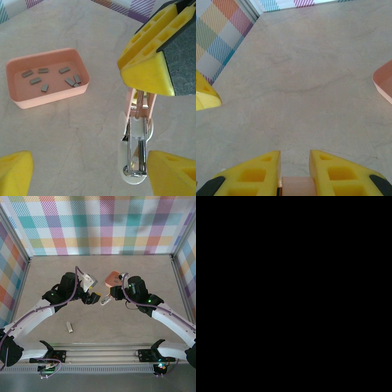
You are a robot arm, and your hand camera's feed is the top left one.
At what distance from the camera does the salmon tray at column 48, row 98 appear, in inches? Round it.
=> 14
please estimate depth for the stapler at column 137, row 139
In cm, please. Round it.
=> 15
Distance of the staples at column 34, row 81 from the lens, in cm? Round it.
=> 40
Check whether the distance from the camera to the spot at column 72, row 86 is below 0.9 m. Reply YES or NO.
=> YES
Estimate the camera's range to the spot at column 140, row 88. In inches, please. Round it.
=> 5
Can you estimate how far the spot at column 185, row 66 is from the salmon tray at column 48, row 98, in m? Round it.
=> 0.30
